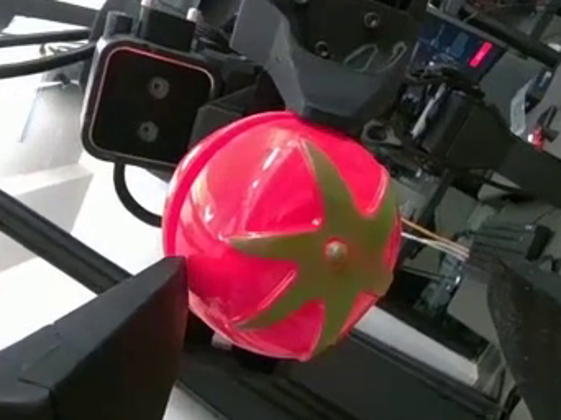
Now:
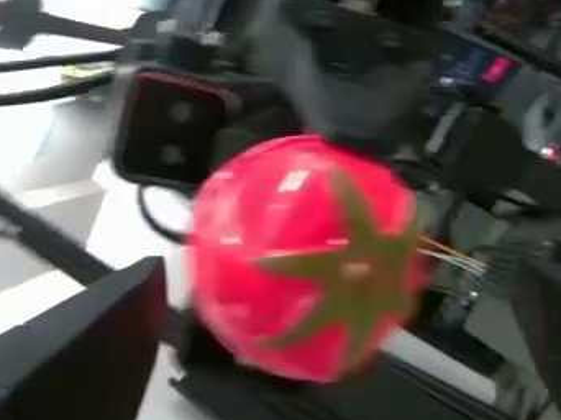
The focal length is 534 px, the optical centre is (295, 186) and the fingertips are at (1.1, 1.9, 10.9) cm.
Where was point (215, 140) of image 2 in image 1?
[195, 118]
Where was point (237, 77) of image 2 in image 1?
[216, 55]
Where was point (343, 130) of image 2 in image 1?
[319, 107]
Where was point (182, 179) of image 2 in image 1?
[159, 158]
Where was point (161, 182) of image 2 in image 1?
[136, 161]
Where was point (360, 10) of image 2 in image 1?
out of view
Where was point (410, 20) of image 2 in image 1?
[393, 0]
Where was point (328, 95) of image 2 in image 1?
[306, 72]
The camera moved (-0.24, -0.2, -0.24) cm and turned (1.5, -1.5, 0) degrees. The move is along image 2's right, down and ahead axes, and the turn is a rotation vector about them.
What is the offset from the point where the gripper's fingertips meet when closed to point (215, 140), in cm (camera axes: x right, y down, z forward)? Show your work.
In image 1: (195, 118)
Lens distortion: small
With the camera's turn undone = (195, 118) rotated by (-1.5, 1.5, 0) degrees = (210, 132)
Parallax in y = 132 - 140 = -8 px, too small to triangulate
Depth by eye ~ 20.9 cm
Right of the camera = (x - centre x) * depth / focal length = (215 - 295) * 20.9 / 534 = -3.1 cm
Down from the camera = (y - centre y) * depth / focal length = (140 - 186) * 20.9 / 534 = -1.8 cm
Offset = (right, down, depth) - fingertips = (-3.1, -1.8, 20.9) - (1.1, 1.9, 10.9) = (-4.2, -3.7, 10.0) cm
Is that point where the fingertips would close? no
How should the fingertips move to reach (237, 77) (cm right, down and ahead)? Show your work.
In image 1: (216, 55)
Lens distortion: small
With the camera's turn undone = (216, 55) rotated by (-1.5, 1.5, 0) degrees = (231, 70)
Parallax in y = 70 - 77 = -7 px, too small to triangulate
Depth by eye ~ 21.6 cm
Right of the camera = (x - centre x) * depth / focal length = (237 - 295) * 21.6 / 534 = -2.3 cm
Down from the camera = (y - centre y) * depth / focal length = (77 - 186) * 21.6 / 534 = -4.4 cm
Offset = (right, down, depth) - fingertips = (-2.3, -4.4, 21.6) - (1.1, 1.9, 10.9) = (-3.4, -6.3, 10.7) cm
Is that point where the fingertips would close? no
